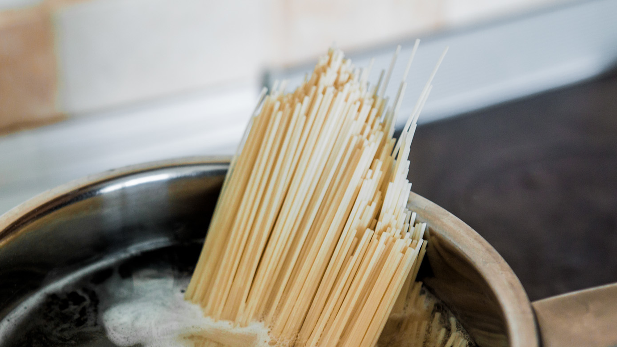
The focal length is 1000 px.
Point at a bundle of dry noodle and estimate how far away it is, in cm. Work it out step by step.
Location: (317, 218)
Edges: (291, 346), (348, 60)
Apparent size = √((348 − 291)² + (346 − 60)²) = 292 px
Actual size ≈ 10.5 cm
Depth = focal length × actual size ÷ apparent size = 1000 × 10.5 ÷ 292 = 36.0 cm
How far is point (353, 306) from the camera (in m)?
0.354
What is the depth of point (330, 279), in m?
0.357
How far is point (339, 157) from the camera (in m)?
0.354
